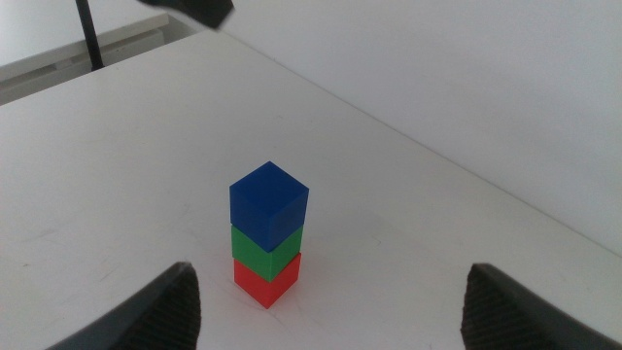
Q: Estimate the straight-line distance from the gripper tips to the blue cube at 268,194. Round it.
A: 10 inches.
Q: Tell me whether the jaws would still fall short of the green cube at 266,262 once pushed 6.1 inches along their axis.
A: Yes.
Q: How far should I advance the hand so its fingertips are level with the small matte red cube at 266,291? Round it.
A: 11 inches.
Q: Please report the left/right offset of the green cube at 266,262 from the gripper. Round it.
A: 2 inches to the left.
